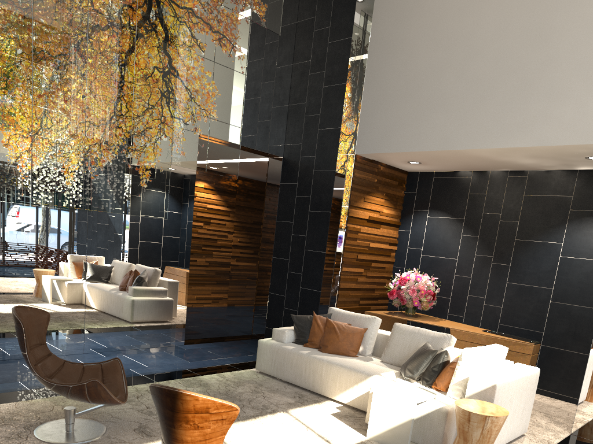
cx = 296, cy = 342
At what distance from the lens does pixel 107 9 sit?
4.45 metres

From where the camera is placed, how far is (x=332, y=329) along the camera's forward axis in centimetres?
552

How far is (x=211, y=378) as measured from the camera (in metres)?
5.50

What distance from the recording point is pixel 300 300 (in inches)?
294

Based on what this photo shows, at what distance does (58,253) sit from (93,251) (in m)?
0.39

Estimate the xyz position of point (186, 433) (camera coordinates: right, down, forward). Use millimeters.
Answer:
(-472, 394, 2146)

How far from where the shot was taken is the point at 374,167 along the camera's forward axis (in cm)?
692

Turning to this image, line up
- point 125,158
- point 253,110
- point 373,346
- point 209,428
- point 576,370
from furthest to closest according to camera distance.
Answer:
point 253,110, point 576,370, point 373,346, point 125,158, point 209,428

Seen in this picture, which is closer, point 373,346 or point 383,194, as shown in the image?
point 373,346

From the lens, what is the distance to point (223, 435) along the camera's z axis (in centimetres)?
219

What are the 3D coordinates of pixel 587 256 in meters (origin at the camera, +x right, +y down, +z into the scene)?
(3.48, -1.01, 5.96)

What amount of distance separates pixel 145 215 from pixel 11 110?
56.5 inches

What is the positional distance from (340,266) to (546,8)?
11.6 feet

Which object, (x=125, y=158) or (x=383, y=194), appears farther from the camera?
(x=383, y=194)

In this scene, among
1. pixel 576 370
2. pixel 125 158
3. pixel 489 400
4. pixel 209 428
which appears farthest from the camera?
pixel 576 370

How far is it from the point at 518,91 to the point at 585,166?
134 cm

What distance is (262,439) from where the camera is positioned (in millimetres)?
4013

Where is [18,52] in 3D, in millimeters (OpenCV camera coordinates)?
(-2254, -2348, 4044)

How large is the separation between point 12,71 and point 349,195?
4.04m

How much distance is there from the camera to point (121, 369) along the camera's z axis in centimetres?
394

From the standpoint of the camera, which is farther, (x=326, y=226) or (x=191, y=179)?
(x=326, y=226)

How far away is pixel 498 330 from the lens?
6.75m

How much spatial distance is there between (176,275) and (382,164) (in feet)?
10.7
